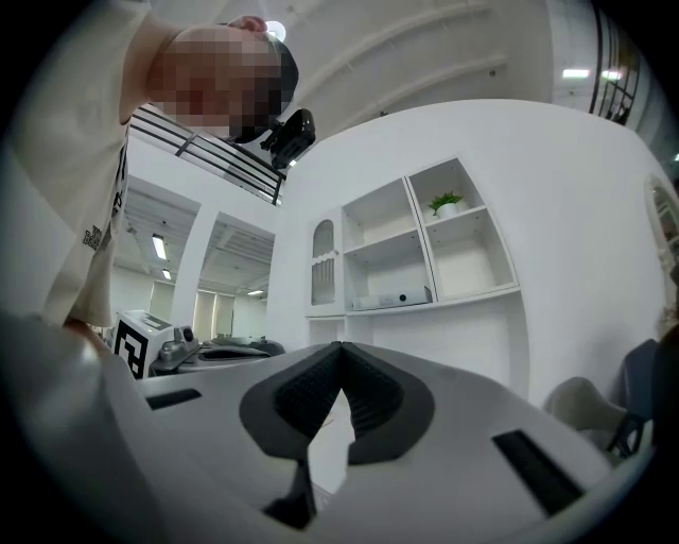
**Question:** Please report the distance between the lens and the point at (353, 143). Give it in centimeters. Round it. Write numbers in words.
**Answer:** One hundred sixty-one centimetres

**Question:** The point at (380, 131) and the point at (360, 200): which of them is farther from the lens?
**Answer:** The point at (380, 131)

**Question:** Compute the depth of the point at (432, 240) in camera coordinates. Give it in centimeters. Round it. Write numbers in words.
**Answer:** Seventy-three centimetres

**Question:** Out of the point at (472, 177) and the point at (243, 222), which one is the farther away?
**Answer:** The point at (243, 222)

